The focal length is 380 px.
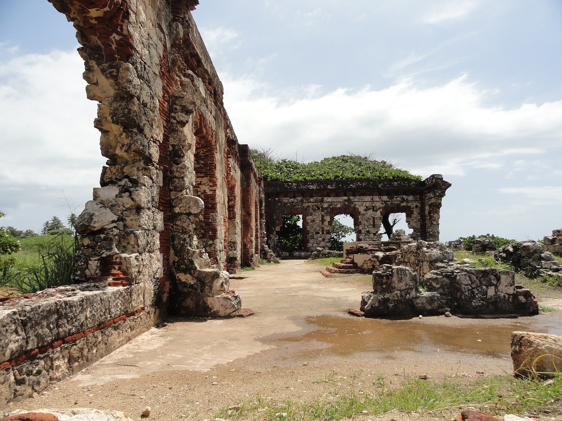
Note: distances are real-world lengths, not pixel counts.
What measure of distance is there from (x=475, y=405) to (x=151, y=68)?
511 cm

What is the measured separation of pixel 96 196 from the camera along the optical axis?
4410mm

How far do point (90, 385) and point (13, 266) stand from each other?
4623 mm

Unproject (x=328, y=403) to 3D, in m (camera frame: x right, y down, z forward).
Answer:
(0.30, 1.22, 2.42)

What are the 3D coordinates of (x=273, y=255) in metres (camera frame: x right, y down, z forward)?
(-0.39, 2.26, 19.17)

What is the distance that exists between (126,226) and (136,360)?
5.26ft

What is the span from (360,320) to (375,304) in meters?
0.39

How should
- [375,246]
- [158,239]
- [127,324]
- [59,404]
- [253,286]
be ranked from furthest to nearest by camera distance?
[375,246], [253,286], [158,239], [127,324], [59,404]

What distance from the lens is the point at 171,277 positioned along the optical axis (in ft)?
18.1

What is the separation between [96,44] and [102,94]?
58 cm

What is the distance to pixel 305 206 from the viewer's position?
72.9 feet

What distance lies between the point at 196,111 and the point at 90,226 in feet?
14.0

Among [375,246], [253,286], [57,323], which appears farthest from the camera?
[375,246]

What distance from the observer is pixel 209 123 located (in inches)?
354

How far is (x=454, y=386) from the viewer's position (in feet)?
8.84

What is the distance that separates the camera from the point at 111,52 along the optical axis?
14.5ft

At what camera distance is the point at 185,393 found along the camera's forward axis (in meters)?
2.69

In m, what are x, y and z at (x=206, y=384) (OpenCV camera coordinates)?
(-0.56, 1.31, 2.87)

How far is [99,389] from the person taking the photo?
108 inches

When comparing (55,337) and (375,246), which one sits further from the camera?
(375,246)

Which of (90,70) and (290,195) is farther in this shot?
(290,195)

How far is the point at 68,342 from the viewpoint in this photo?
301cm

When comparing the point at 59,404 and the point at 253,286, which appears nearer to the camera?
the point at 59,404
